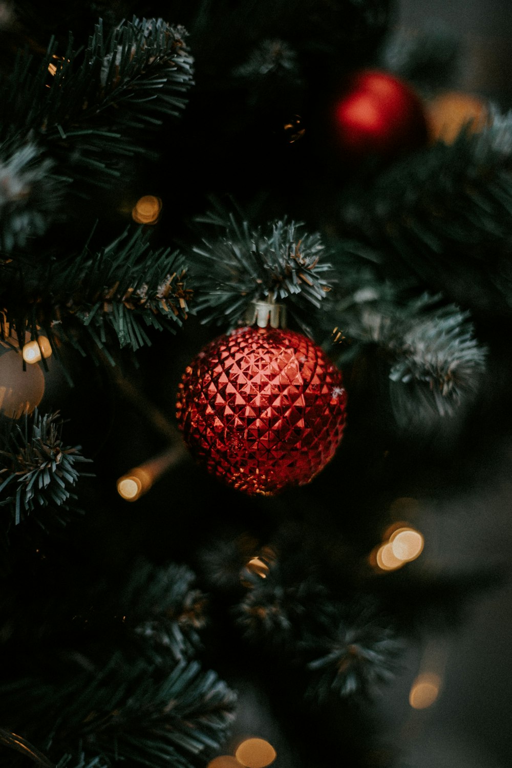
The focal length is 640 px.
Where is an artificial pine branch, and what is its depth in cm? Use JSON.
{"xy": [258, 269], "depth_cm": 21.6}
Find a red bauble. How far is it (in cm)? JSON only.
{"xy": [262, 408], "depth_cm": 20.8}
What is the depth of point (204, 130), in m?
0.28
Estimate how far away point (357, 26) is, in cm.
28.9
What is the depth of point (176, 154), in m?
0.28
